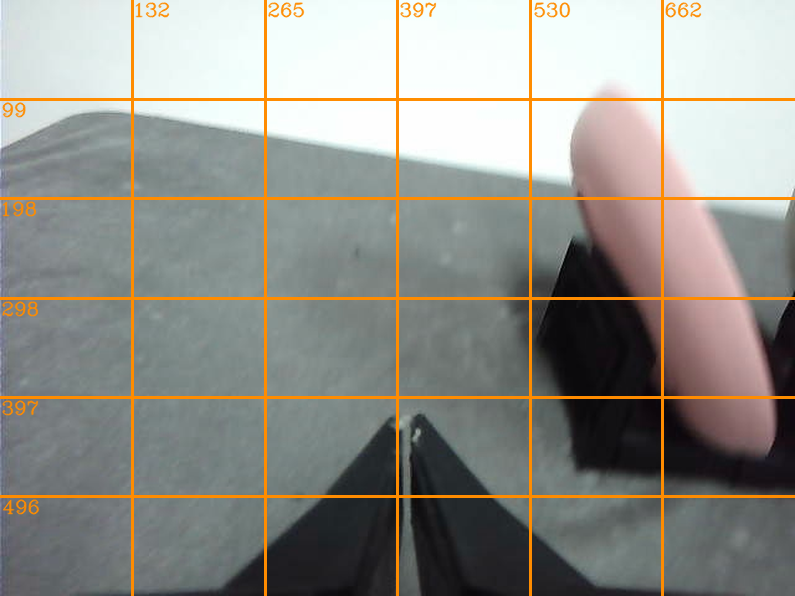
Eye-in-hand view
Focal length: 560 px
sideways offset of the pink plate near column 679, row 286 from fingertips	10.5 cm to the right
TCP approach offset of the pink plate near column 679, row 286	10.4 cm
